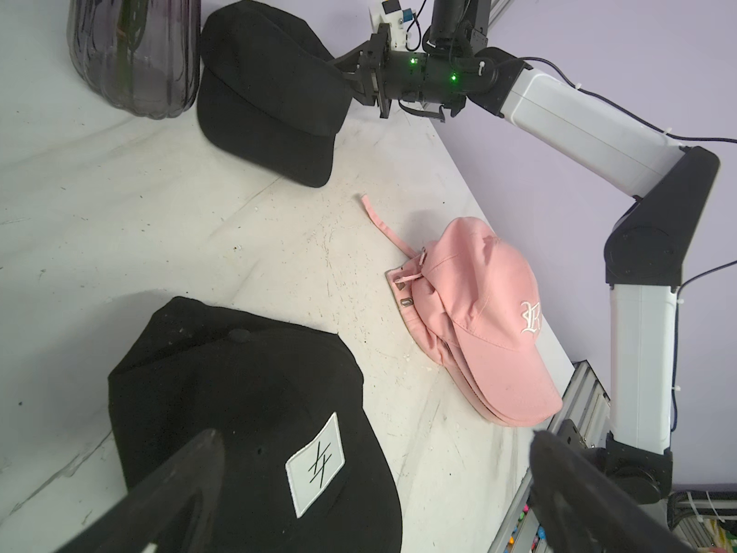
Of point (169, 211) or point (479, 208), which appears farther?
point (479, 208)

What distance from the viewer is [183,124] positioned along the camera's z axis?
13.86 inches

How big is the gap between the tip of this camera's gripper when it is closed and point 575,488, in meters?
0.051

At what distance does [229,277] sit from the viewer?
30.7 centimetres

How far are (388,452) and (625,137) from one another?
402 mm

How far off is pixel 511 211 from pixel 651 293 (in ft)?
1.522

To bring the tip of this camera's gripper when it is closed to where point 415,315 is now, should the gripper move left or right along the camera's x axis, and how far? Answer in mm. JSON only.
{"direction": "right", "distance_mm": 61}

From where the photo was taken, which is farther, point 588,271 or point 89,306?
point 588,271

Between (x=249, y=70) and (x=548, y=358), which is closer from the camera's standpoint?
(x=249, y=70)

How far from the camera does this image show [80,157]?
0.913 feet

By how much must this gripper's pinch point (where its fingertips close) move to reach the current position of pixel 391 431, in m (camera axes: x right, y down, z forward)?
(0.021, 0.108, 0.241)

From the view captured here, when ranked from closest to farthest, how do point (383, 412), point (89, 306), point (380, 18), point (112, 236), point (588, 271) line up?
point (89, 306) → point (112, 236) → point (383, 412) → point (380, 18) → point (588, 271)

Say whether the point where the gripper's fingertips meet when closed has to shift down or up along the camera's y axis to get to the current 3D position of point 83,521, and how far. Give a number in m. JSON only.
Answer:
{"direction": "down", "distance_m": 0.088}

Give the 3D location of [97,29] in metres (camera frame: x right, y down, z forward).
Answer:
(-0.229, -0.196, 0.270)

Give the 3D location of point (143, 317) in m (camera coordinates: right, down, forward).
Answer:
(-0.178, 0.030, 0.253)

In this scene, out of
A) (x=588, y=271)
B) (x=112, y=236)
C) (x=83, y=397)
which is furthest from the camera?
(x=588, y=271)

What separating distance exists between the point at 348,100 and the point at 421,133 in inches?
11.96

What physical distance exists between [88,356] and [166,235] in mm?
111

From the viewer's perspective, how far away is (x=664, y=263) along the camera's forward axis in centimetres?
30.2

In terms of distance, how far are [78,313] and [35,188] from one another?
10.3cm

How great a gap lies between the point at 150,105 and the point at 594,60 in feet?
2.422

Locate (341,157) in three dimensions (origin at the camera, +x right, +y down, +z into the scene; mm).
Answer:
(-42, -177, 493)

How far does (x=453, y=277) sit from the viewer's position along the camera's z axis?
412mm

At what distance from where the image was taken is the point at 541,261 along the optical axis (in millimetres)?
722

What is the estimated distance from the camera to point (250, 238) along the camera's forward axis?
33.9 cm

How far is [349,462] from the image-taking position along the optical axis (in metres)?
0.272

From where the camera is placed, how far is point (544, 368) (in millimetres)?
421
